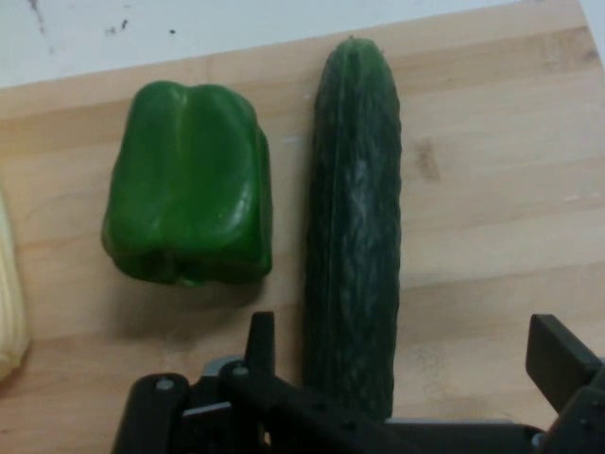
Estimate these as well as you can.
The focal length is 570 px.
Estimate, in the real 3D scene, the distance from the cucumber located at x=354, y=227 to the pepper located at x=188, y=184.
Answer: 2.7 inches
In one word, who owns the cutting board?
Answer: Unknown
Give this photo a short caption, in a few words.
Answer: Vegetables on a wooden board
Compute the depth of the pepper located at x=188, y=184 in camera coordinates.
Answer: 8.2 inches
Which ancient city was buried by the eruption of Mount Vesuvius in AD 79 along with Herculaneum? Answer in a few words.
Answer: Pompeii
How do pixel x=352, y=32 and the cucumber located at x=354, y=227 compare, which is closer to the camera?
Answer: the cucumber located at x=354, y=227
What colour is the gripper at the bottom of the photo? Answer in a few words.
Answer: Mostly black
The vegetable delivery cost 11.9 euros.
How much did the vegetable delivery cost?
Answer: The vegetable delivery cost 11.9 euros.
